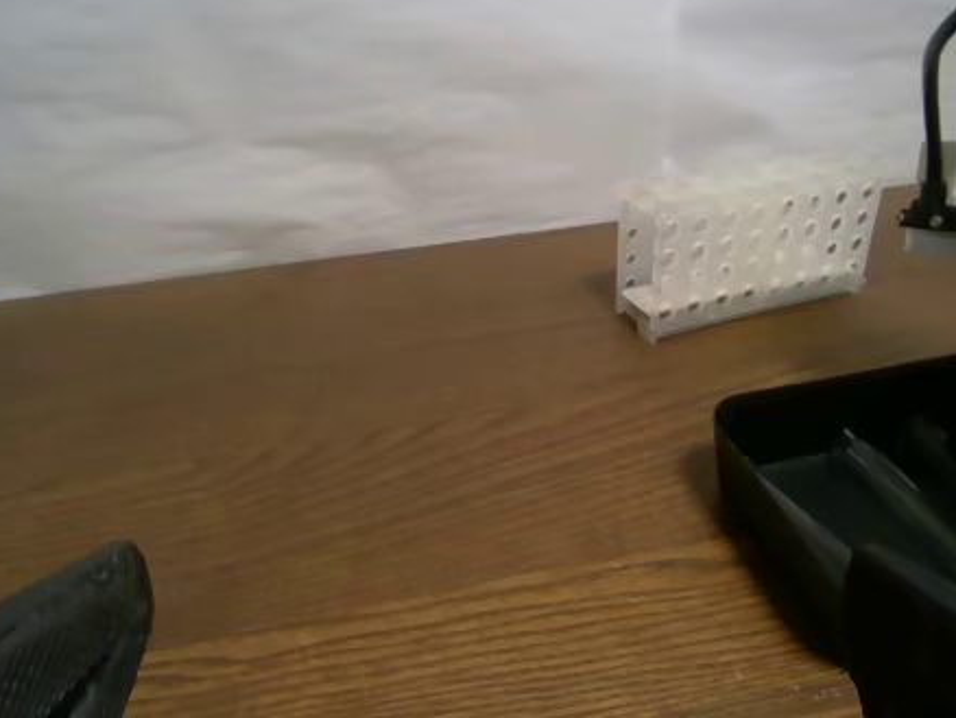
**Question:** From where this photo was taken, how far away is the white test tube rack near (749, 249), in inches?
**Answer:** Around 18.9 in

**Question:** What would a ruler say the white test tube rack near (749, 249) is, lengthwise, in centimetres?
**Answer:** Around 18.6 cm

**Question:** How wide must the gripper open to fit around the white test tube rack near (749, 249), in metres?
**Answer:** Around 0.099 m

